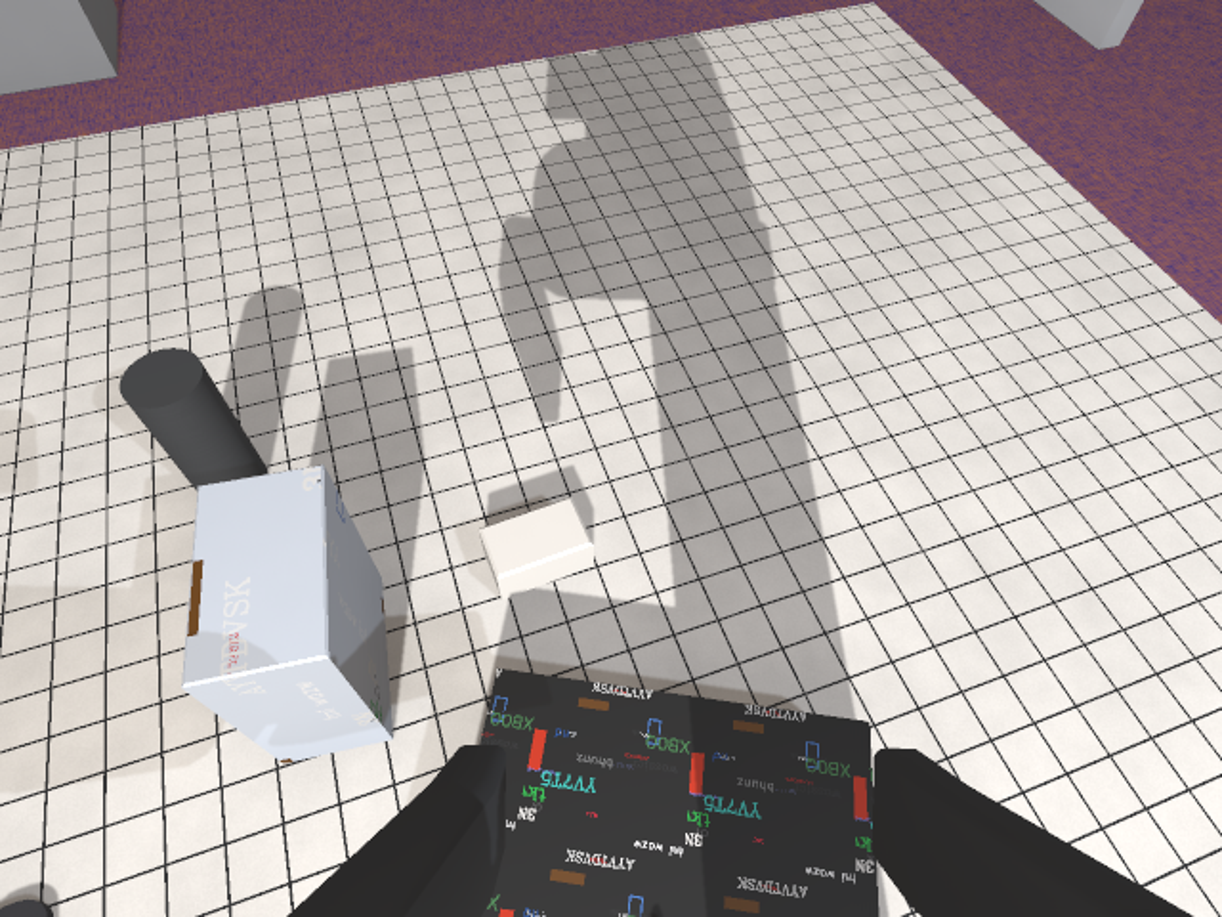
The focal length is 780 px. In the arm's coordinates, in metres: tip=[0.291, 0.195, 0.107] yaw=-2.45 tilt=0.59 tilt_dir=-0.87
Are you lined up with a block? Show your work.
Block: at (537, 547)
Spot straight below the gripper: (652, 877)
Gap right in the picture ≈ -0.042 m
Gap up in the picture ≈ 0.115 m
Picture right, in the arm's axes = (cos(yaw), sin(yaw)) = (cos(-2.45), sin(-2.45)) = (-0.770, -0.638)
Picture up, in the arm's axes = (-sin(yaw), cos(yaw)) = (0.638, -0.770)
Move = gap right × picture right + gap up × picture up = -0.042 × (-0.770, -0.638) + 0.115 × (0.638, -0.770) = (0.106, -0.062) m
Target = tip + move = (0.291, 0.195) + (0.106, -0.062) = (0.397, 0.133) m
Distance to move = √(0.106² + (-0.062)²) = 0.123 m
Lined up (within 0.02 m)? 0.123 ≥ 0.02, so no
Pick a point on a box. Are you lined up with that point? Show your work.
Box: at (287, 618)
Spot straight below the gripper: (652, 877)
Gap right in the picture ≈ -0.105 m
Gap up in the picture ≈ 0.058 m
Picture right, in the arm's axes = (cos(yaw), sin(yaw)) = (cos(-2.45), sin(-2.45)) = (-0.770, -0.638)
Picture up, in the arm's axes = (-sin(yaw), cos(yaw)) = (0.638, -0.770)
Move = gap right × picture right + gap up × picture up = -0.105 × (-0.770, -0.638) + 0.058 × (0.638, -0.770) = (0.118, 0.022) m
Target = tip + move = (0.291, 0.195) + (0.118, 0.022) = (0.409, 0.217) m
Distance to move = √(0.118² + 0.022²) = 0.120 m
Lined up (within 0.02 m)? 0.120 ≥ 0.02, so no
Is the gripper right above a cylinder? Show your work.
Cylinder: at (189, 417)
Spot straight below the gripper: (652, 877)
Gap right in the picture ≈ -0.170 m
Gap up in the picture ≈ 0.147 m
Picture right, in the arm's axes = (cos(yaw), sin(yaw)) = (cos(-2.45), sin(-2.45)) = (-0.770, -0.638)
Picture up, in the arm's axes = (-sin(yaw), cos(yaw)) = (0.638, -0.770)
Move = gap right × picture right + gap up × picture up = -0.170 × (-0.770, -0.638) + 0.147 × (0.638, -0.770) = (0.225, -0.005) m
Target = tip + move = (0.291, 0.195) + (0.225, -0.005) = (0.516, 0.190) m
Distance to move = √(0.225² + (-0.005)²) = 0.225 m
Lined up (within 0.02 m)? 0.225 ≥ 0.02, so no
